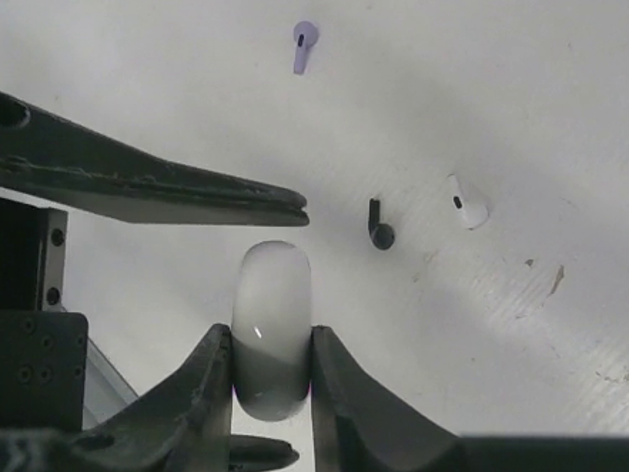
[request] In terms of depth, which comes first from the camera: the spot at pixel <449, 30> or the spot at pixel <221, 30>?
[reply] The spot at pixel <449, 30> is the nearer one.
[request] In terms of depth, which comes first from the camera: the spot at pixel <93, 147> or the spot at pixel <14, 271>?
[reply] The spot at pixel <93, 147> is the nearer one.
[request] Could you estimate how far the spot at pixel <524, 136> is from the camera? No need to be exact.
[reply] About 312 millimetres from the camera.
